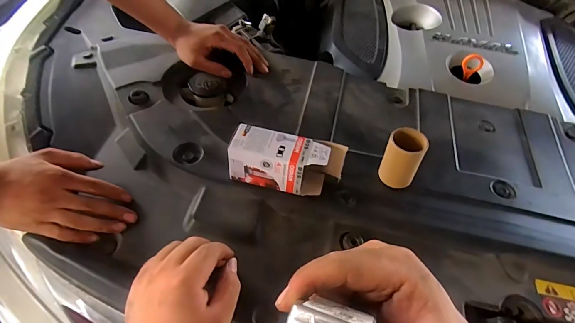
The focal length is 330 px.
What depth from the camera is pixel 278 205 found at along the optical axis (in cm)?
40.2

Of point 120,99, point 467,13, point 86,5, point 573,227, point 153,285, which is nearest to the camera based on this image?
point 153,285

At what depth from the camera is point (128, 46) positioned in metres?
0.546

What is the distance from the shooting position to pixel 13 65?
49.4cm

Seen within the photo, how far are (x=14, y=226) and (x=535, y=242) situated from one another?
0.590m

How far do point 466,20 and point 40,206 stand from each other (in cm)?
82.6

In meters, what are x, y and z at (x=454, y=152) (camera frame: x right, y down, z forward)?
(0.237, -0.013, 0.466)

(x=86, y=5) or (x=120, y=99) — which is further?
(x=86, y=5)

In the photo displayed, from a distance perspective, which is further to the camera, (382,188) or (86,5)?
(86,5)

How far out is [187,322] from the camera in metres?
0.275

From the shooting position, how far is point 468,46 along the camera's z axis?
2.116 feet

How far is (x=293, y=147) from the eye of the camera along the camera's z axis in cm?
37.9

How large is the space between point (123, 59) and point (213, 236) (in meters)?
0.345

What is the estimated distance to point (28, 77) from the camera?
48.8 cm

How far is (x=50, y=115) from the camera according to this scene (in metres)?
0.463

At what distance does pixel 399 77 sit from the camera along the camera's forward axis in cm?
60.3

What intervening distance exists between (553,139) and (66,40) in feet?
2.600

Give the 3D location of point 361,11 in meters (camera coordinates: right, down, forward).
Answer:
(0.167, -0.340, 0.744)

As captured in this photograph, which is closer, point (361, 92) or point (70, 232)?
point (70, 232)

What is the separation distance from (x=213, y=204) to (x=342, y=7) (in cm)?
57.4

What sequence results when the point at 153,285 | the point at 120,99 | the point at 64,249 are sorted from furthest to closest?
the point at 120,99, the point at 64,249, the point at 153,285

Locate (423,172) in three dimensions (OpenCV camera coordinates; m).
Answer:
(0.181, 0.015, 0.439)

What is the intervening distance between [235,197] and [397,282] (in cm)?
25.4
